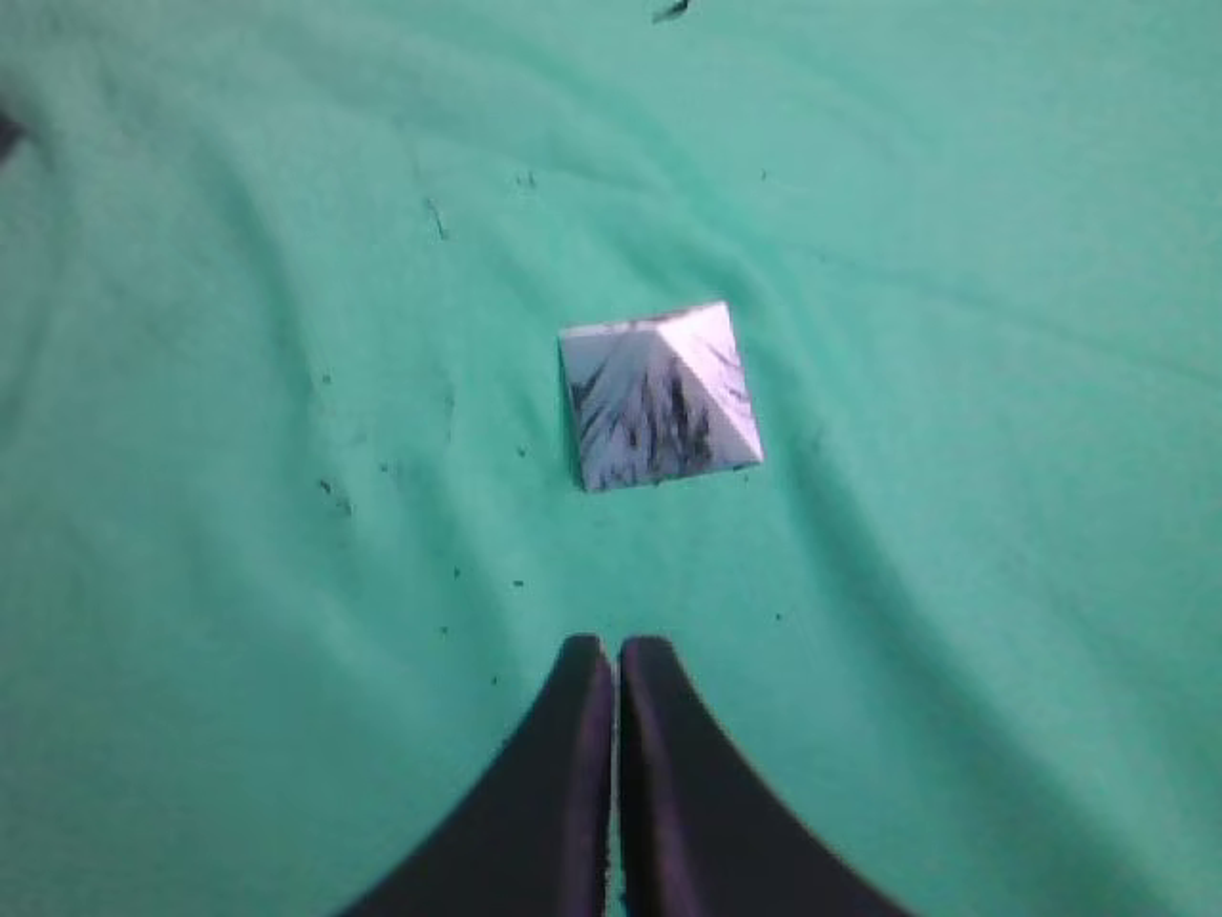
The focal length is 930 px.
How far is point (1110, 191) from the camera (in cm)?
33.7
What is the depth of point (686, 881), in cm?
6.7
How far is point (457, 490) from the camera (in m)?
0.315
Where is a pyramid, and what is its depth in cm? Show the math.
Pixel: (659, 402)
Edges: (571, 413), (744, 382)
Size in the image = √((744 - 571)² + (413 - 382)²) = 176 px
Actual size ≈ 6.1 cm
Depth = focal length × actual size / size in the image = 930 × 6.1 / 176 = 32.2 cm
